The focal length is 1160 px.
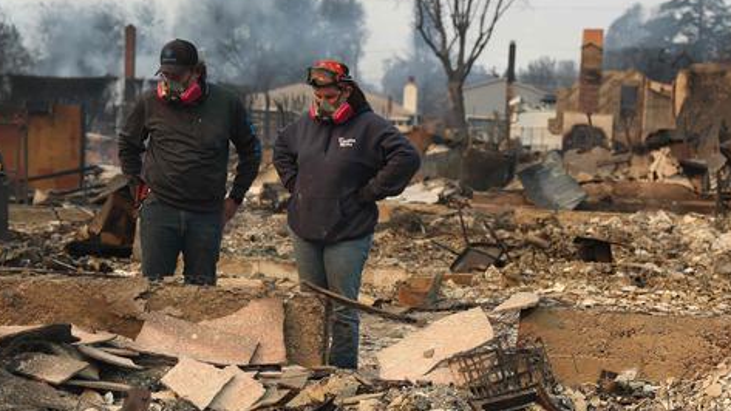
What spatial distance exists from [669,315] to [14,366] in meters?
3.56

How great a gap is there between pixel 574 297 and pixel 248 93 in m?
29.1

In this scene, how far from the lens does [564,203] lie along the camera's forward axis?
16.3 metres

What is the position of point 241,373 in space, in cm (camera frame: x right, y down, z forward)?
(-58, 79, 547)

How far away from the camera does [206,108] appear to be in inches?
266

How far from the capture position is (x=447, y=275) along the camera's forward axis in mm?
11016

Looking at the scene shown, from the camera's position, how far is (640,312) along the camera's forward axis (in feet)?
21.7

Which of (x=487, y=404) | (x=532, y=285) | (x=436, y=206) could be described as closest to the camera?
(x=487, y=404)

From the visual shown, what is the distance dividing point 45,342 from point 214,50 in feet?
223

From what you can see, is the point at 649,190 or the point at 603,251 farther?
the point at 649,190

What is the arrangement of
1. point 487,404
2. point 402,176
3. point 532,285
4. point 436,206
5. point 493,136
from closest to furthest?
1. point 487,404
2. point 402,176
3. point 532,285
4. point 436,206
5. point 493,136

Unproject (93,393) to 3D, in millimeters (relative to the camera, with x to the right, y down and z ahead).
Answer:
(-1201, 830, 5175)

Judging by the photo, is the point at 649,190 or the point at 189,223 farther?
the point at 649,190

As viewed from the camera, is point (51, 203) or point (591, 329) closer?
point (591, 329)

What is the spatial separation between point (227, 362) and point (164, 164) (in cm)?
139

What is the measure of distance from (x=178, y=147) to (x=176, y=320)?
107cm

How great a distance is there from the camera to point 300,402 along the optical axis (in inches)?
205

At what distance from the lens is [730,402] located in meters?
5.58

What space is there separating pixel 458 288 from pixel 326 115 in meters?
4.49

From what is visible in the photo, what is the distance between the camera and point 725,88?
2661 cm

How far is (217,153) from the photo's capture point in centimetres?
674

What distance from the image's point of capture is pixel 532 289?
10357 mm

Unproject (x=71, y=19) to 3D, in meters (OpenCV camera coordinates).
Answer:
(-18.31, -11.62, 73.24)
